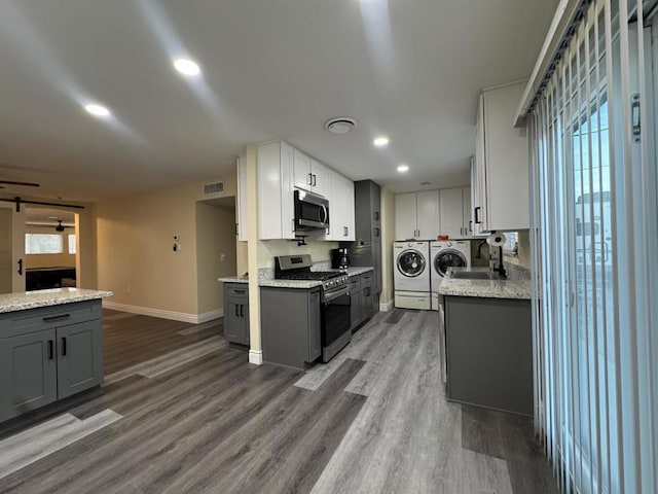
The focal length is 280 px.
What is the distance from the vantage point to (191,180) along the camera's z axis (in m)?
4.66

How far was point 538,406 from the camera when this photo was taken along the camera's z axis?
1755 mm

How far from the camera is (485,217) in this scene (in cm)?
204

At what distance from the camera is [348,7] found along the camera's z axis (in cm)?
133

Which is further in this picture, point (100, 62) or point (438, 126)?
point (438, 126)

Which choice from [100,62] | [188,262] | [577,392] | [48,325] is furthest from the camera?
[188,262]

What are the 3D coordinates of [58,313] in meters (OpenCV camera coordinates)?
(-2.10, 0.51, 2.19)

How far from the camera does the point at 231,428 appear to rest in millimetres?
1932

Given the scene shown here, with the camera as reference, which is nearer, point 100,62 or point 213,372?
point 100,62

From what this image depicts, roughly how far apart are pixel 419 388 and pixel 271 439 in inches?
51.3

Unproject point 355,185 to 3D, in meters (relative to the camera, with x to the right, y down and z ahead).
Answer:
(0.46, -1.08, 4.98)

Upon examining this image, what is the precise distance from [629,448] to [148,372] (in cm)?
349

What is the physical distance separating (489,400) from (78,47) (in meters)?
3.42

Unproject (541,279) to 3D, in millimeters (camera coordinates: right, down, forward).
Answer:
(1225, 187, 1624)

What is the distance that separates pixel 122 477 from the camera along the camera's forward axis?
1532 millimetres

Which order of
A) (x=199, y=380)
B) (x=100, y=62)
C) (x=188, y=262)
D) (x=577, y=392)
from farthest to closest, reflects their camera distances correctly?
(x=188, y=262), (x=199, y=380), (x=100, y=62), (x=577, y=392)

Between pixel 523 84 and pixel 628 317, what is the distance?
5.77ft

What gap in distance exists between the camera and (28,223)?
29.8ft

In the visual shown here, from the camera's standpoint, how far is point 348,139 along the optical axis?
300 centimetres

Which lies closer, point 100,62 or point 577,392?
point 577,392

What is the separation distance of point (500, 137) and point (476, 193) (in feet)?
3.17

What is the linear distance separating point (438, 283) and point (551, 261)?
12.6ft

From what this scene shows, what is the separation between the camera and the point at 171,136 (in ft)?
9.18
